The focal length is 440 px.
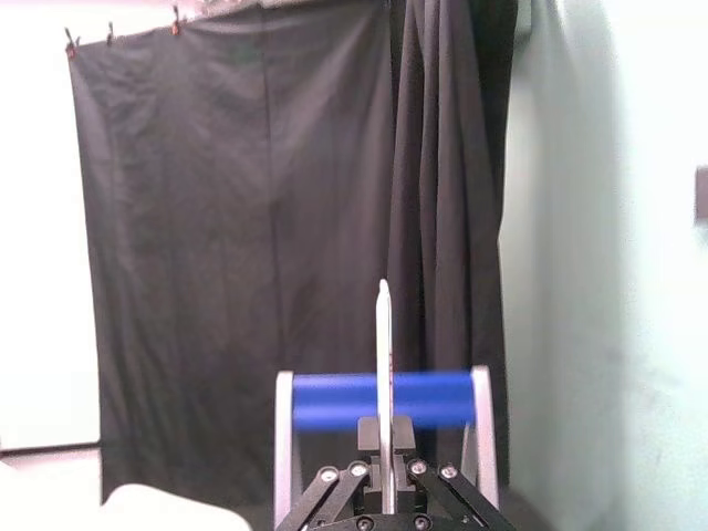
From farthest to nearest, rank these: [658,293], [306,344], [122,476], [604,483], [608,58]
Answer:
[122,476] → [306,344] → [604,483] → [608,58] → [658,293]

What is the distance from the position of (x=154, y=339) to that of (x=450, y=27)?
4.199 ft

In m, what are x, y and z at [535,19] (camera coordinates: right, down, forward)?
(0.481, -0.687, 1.169)

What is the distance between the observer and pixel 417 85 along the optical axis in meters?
1.091

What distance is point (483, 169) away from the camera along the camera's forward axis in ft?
3.158

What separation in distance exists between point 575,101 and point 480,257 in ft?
1.470

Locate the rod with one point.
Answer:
(384, 366)

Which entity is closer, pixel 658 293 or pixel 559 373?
pixel 658 293

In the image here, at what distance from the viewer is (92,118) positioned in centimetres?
148.8

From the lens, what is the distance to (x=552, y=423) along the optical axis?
1187 mm

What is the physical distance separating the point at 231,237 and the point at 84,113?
0.706 meters

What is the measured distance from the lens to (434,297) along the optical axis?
3.445ft

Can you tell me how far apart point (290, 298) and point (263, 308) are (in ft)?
0.311

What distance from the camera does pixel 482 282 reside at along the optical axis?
94.8 centimetres

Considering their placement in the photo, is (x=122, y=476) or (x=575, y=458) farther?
(x=122, y=476)

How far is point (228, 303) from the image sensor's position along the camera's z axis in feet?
4.576

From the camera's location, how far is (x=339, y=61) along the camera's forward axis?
4.171ft

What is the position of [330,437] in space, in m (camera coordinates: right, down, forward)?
(-0.081, 0.473, 1.246)
